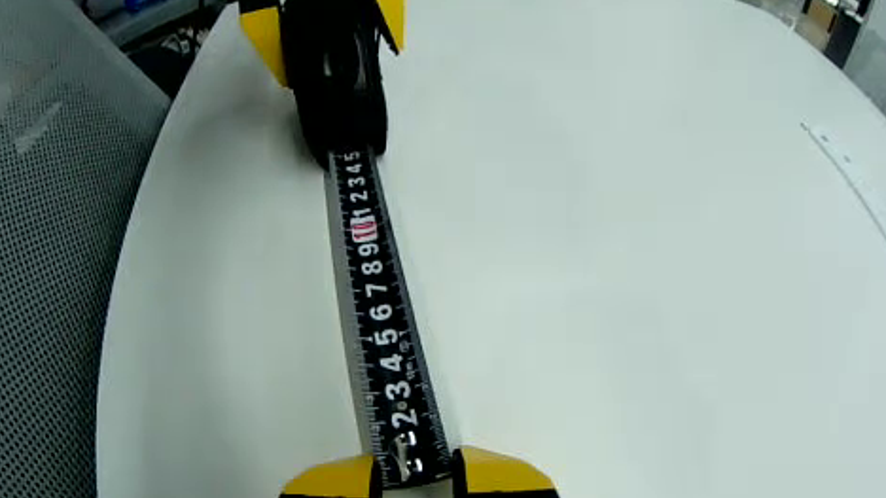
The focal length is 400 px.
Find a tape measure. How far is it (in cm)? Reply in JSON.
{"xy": [390, 383], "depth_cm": 13.1}
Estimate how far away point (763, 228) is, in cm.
17.7
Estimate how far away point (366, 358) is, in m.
0.14
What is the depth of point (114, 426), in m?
0.13
